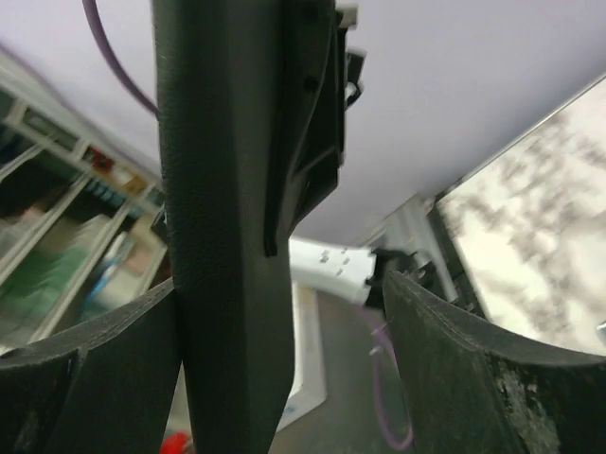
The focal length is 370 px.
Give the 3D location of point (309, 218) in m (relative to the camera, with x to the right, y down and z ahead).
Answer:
(0.008, -0.022, 0.823)

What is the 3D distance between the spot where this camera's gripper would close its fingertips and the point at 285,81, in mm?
91

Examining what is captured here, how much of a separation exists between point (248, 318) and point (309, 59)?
0.388 ft

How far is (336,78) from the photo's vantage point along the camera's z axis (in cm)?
20.2

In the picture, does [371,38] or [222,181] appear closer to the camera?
[222,181]

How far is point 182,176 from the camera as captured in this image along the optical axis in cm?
11.2

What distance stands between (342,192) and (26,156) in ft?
7.30

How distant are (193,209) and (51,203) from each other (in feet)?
8.14

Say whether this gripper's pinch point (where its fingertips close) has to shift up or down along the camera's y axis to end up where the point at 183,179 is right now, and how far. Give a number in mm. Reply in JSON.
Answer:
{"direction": "up", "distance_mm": 35}

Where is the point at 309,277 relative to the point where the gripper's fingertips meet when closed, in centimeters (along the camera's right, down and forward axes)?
(1.1, 4.7, 36.4)

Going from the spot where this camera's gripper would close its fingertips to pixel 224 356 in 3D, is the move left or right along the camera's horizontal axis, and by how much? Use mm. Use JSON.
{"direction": "left", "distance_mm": 21}

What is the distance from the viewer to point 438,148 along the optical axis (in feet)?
2.30

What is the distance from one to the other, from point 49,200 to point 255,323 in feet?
8.15

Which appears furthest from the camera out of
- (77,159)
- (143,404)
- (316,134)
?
(77,159)

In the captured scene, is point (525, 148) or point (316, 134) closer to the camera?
point (316, 134)

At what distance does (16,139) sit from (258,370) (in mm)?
2722

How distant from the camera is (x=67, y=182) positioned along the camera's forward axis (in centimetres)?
228.4

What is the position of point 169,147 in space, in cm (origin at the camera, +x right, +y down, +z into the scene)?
(-4.1, -2.5, 11.1)

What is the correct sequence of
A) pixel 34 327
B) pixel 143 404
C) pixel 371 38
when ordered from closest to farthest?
pixel 143 404 < pixel 371 38 < pixel 34 327

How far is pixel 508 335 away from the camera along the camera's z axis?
0.08 meters

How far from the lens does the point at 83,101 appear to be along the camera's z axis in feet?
2.15

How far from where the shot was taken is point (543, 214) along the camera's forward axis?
0.52m

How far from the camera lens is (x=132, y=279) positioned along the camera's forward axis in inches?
85.35

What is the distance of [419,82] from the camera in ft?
2.04

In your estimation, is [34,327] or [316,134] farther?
[34,327]

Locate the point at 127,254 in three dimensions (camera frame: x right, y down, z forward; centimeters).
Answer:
(-107.9, 15.7, 224.0)
